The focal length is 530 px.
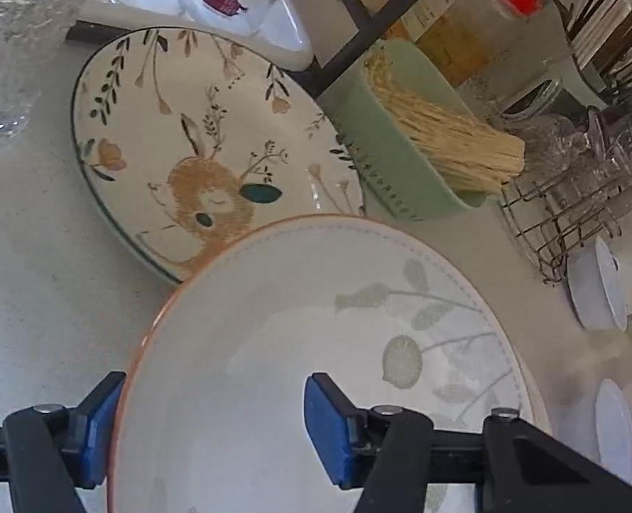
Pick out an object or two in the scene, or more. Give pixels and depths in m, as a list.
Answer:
- deer-and-flower plate [194,142]: 0.290 m

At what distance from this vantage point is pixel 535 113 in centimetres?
53.5

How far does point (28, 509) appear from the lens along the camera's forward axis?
0.194 feet

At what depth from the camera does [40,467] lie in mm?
71

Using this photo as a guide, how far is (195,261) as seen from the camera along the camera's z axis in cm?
25.7

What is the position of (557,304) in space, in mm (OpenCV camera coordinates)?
(272, 52, 551)

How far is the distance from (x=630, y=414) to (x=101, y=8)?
636mm

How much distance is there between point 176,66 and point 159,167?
7.7cm

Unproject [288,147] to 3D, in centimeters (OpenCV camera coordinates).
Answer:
(-1.7, -7.0, 34.0)

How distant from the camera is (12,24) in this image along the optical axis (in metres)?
0.160

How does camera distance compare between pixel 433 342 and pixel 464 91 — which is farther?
pixel 464 91

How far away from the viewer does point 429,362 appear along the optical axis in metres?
0.215

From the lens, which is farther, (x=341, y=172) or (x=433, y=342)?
(x=341, y=172)

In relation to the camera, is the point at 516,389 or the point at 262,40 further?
the point at 262,40

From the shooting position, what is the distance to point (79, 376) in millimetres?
201

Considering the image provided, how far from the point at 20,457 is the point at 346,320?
0.467ft

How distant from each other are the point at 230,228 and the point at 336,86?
0.508ft

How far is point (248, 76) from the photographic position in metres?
0.330
